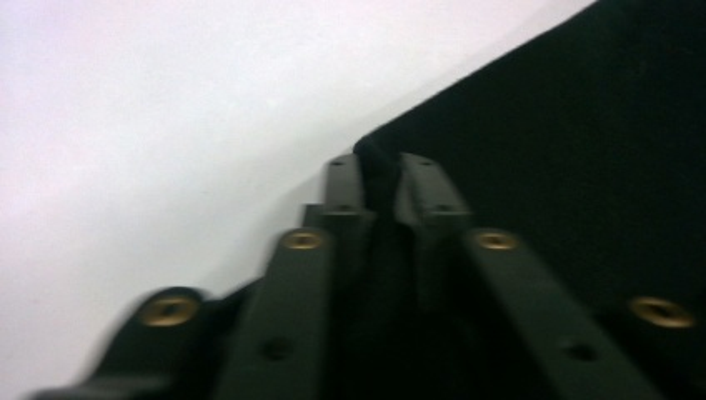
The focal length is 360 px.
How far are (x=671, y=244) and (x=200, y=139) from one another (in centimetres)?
16.9

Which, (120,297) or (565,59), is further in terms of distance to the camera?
(565,59)

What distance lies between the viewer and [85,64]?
0.129 metres

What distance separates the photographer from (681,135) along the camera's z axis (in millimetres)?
146

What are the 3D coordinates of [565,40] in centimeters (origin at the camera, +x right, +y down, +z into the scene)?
(9.3, -7.0, 15.7)

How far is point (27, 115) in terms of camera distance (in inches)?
4.63

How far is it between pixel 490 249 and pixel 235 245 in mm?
70

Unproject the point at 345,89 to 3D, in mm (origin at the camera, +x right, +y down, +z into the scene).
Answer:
(-3, -41, 134)

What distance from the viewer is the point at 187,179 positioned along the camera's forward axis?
11.2 centimetres

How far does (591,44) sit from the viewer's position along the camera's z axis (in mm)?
159

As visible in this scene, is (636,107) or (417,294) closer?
(417,294)

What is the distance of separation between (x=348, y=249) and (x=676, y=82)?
6.73 inches

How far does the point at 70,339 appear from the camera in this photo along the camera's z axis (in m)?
0.091

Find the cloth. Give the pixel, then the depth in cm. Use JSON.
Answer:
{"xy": [583, 125], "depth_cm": 14.3}

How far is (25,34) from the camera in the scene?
0.132 meters

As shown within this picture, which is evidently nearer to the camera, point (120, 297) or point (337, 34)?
point (120, 297)

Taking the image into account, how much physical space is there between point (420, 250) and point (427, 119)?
64mm

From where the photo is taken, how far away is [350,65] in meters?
0.139
